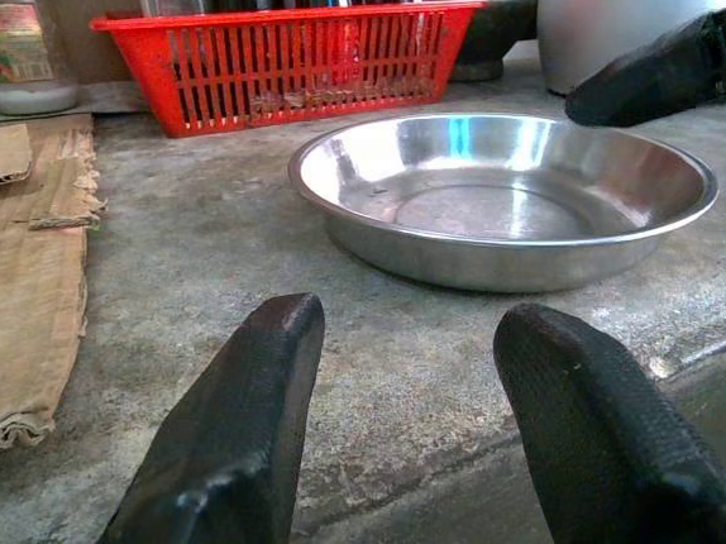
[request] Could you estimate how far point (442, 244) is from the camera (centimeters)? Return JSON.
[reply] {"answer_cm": 15.6}
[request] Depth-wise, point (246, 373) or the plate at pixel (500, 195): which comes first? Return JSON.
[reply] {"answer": "point (246, 373)"}
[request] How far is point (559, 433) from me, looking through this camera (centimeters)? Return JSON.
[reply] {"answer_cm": 7.3}
